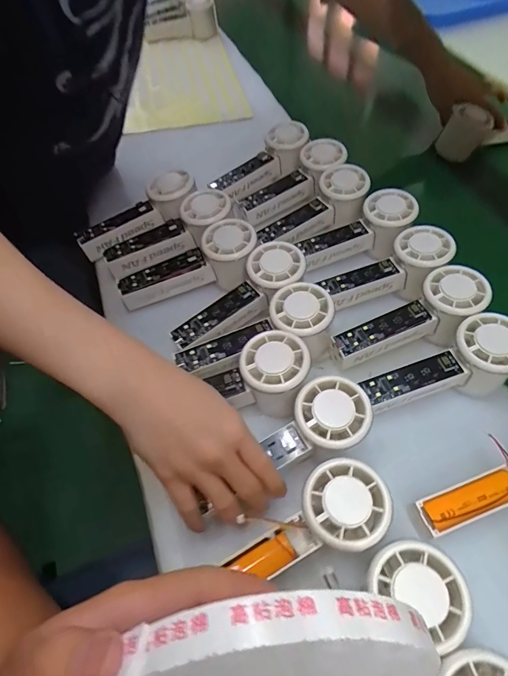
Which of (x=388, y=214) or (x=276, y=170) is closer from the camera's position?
(x=388, y=214)

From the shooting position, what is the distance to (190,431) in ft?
0.819

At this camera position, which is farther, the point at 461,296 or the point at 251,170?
the point at 251,170

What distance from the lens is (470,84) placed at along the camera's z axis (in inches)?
22.69

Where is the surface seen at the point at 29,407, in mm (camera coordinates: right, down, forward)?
(-646, 200, 1154)

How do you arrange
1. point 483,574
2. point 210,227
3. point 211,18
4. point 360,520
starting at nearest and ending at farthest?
point 360,520
point 483,574
point 210,227
point 211,18

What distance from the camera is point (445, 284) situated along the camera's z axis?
1.216ft

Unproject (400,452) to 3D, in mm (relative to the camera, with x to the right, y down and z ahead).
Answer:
(125, 98, 341)

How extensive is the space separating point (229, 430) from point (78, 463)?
119.6 centimetres

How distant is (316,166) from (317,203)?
0.054 meters

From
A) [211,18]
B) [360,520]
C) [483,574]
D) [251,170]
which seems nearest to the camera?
[360,520]

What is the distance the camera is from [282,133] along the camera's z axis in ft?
1.697

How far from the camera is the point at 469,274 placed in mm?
376

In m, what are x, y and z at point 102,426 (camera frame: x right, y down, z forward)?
(-0.470, 0.276, 1.247)

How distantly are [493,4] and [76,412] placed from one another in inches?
57.77

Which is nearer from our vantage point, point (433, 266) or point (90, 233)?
point (433, 266)

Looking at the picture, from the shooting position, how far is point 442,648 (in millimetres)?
222

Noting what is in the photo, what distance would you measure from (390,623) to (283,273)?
0.291 metres

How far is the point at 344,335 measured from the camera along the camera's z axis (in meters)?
0.371

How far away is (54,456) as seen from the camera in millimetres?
1245

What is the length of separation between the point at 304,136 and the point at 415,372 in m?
0.346

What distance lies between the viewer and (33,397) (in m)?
1.141

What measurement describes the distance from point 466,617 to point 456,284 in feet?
0.856
